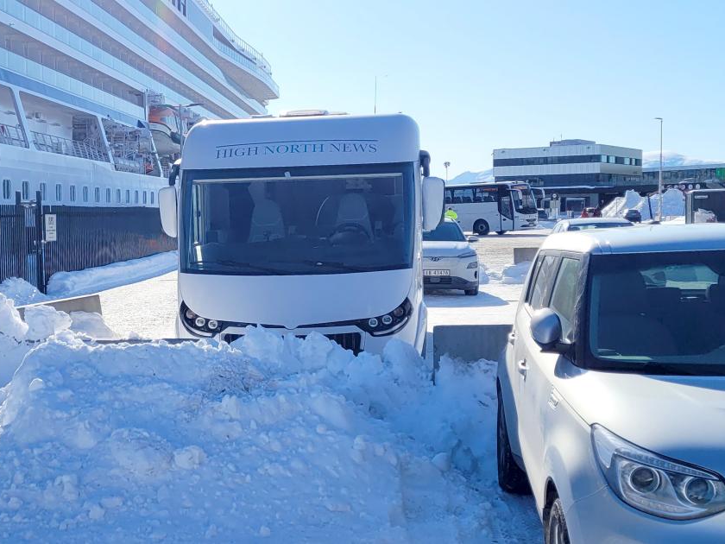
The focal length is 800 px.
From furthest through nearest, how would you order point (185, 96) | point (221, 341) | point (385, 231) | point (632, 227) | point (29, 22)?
point (185, 96)
point (29, 22)
point (385, 231)
point (221, 341)
point (632, 227)

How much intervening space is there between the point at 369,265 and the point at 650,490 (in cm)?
467

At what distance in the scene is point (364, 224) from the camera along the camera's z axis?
7.58 m

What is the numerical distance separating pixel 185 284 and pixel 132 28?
37450mm

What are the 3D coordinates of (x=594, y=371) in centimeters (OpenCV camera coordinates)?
(100, 43, 355)

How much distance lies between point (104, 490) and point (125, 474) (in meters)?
0.15

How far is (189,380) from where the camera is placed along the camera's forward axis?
5.51 metres

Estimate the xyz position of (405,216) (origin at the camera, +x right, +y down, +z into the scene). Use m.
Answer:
(0.40, -0.53, 7.63)

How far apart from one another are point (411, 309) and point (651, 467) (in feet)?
14.7

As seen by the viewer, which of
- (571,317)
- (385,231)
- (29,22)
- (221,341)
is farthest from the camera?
(29,22)

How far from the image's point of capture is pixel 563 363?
3.84 meters

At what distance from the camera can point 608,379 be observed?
11.2 ft

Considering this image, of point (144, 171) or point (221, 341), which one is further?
point (144, 171)

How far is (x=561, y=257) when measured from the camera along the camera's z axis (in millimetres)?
4715

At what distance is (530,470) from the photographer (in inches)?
165

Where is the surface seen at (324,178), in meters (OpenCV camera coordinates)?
(-0.36, -0.89, 7.64)

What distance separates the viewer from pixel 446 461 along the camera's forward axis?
5.34 metres

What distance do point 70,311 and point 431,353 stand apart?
5.11 metres

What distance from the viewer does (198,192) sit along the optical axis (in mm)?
7746

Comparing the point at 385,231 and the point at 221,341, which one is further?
the point at 385,231

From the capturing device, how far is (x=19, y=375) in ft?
17.2

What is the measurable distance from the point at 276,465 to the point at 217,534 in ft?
1.99

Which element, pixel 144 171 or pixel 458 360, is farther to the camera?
pixel 144 171
